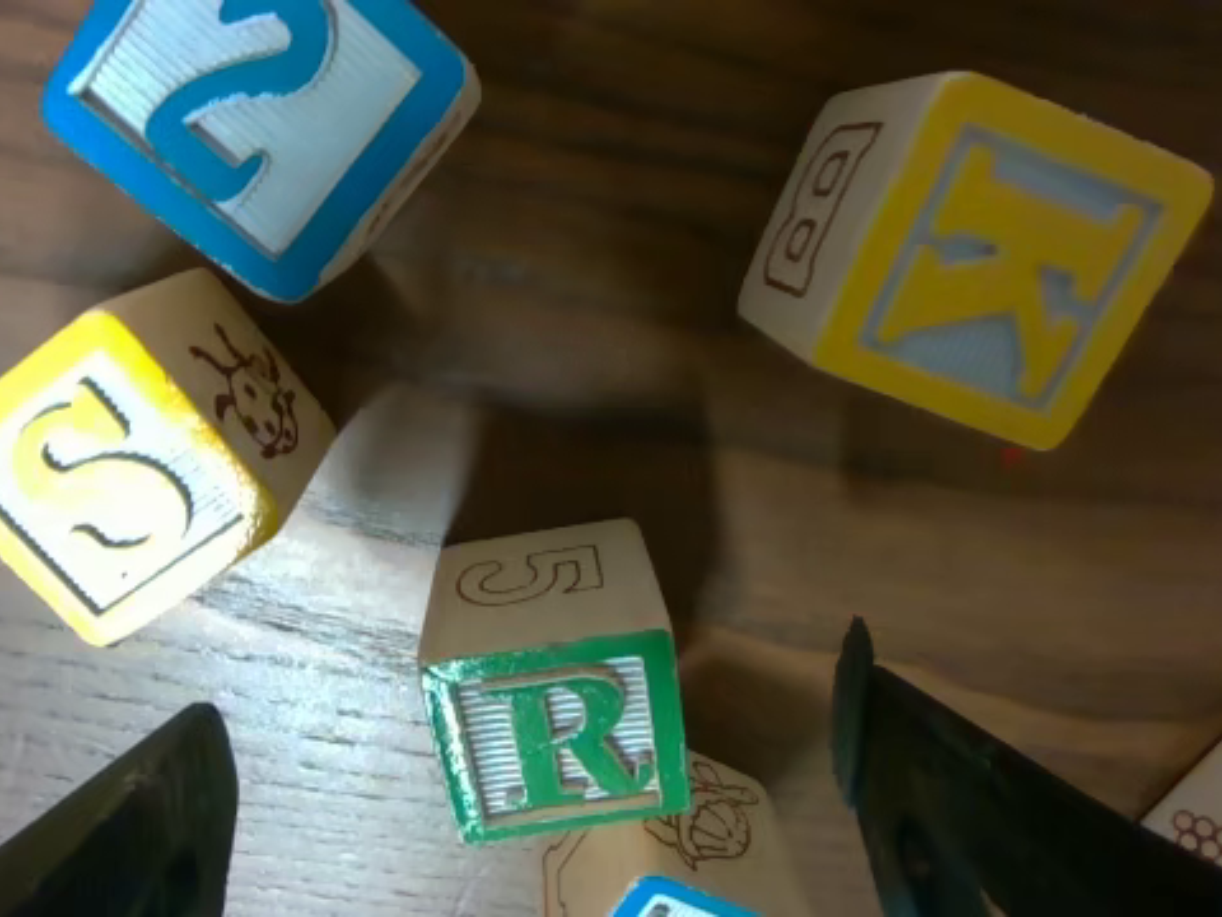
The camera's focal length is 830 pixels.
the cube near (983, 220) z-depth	0.078 meters
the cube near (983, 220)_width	0.040 meters
